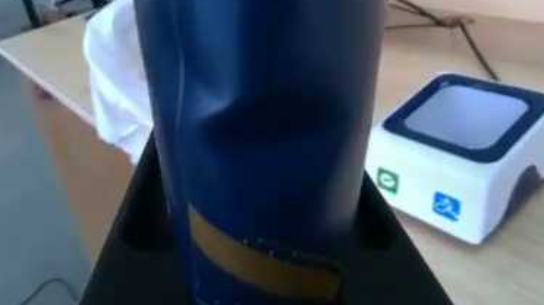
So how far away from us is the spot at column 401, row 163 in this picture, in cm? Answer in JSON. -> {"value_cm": 35.2}
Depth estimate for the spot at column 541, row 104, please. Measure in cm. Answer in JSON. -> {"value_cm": 35.7}
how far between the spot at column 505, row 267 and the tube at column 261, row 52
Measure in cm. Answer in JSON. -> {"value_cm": 32.5}
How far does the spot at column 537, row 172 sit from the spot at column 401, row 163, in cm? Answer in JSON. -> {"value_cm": 9.5}
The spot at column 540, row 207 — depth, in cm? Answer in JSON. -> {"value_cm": 36.8}
